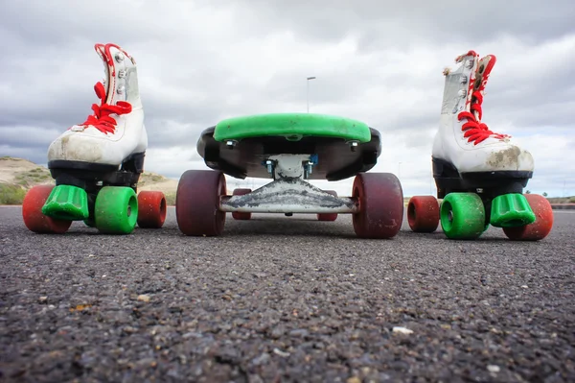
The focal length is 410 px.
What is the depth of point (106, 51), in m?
0.484
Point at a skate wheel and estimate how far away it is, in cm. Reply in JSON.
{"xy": [200, 203], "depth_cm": 41.3}
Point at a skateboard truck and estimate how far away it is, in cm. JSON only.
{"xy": [288, 191], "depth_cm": 42.3}
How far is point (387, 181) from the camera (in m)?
0.417
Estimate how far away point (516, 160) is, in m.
0.416
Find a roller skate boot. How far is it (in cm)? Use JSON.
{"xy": [100, 161], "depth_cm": 42.4}
